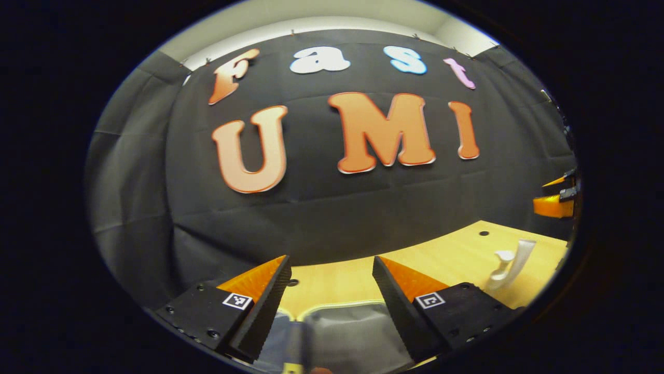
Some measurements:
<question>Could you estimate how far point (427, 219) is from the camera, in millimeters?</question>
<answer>I'd say 616 millimeters.</answer>
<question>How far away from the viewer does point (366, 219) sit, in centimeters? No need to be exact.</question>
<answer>Roughly 61 centimeters from the viewpoint.</answer>
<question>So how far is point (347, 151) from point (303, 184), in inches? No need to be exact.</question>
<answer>My estimate is 8 inches.</answer>
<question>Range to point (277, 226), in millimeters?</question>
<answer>614 millimeters from the camera.</answer>
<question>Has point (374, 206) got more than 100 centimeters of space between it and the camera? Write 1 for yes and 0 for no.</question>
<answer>0</answer>
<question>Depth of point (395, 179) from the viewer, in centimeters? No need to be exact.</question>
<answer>58 centimeters.</answer>
